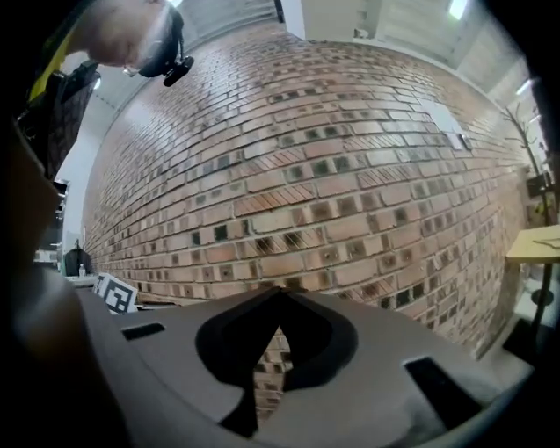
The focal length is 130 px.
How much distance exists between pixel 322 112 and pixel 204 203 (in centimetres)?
51.4

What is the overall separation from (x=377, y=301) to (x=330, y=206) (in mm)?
296

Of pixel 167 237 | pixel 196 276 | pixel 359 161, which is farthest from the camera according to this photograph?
pixel 167 237

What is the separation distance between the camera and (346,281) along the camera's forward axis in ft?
1.00

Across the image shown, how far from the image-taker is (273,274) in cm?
34.2

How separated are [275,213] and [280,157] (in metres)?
0.17

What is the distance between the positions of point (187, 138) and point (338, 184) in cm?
66.2

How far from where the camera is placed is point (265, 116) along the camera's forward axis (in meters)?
0.40

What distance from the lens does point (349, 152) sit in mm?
339

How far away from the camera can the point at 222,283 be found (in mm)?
366

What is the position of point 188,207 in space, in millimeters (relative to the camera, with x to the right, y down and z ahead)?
(-328, -58, 419)

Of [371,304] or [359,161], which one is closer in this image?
[371,304]

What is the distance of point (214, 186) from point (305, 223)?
315mm

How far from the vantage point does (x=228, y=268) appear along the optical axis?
367 mm

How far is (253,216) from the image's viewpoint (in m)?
0.37

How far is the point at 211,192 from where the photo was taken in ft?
1.33

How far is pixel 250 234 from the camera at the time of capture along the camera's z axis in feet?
1.20

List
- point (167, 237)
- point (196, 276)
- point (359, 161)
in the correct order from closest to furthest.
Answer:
1. point (359, 161)
2. point (196, 276)
3. point (167, 237)

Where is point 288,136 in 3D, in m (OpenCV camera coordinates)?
(0.028, -0.281, 0.379)

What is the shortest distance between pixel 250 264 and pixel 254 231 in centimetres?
9.5

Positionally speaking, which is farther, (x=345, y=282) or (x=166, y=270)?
(x=166, y=270)

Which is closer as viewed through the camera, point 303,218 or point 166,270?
point 303,218

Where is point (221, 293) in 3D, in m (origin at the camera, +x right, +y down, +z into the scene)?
(-0.179, 0.216, 0.363)
